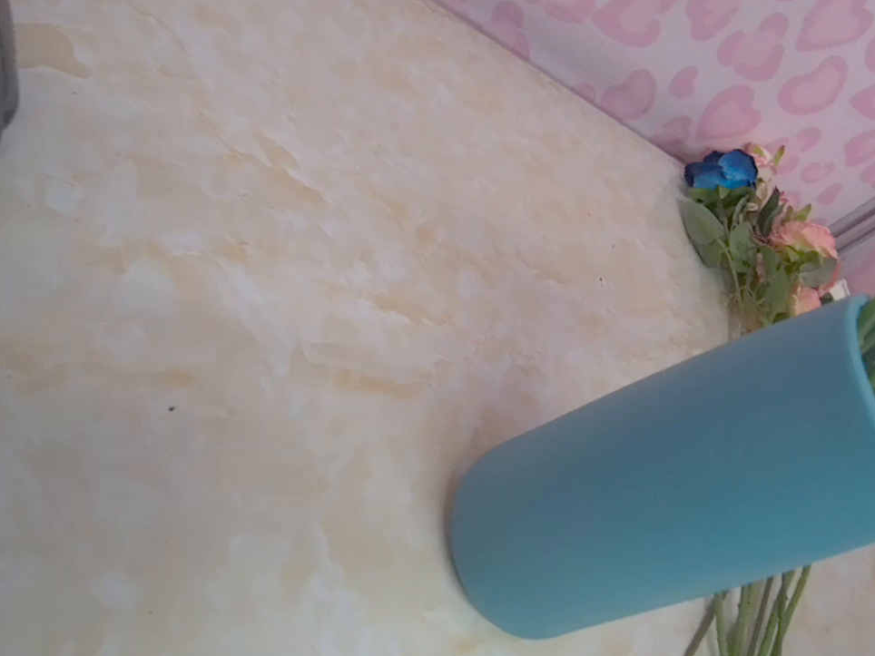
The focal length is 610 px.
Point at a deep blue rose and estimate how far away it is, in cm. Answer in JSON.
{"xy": [726, 167], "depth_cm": 64.1}
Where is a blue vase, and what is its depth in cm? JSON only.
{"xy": [744, 465], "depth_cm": 20.4}
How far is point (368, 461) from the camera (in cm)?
31.3
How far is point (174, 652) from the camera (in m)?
0.233
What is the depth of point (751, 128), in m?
0.713
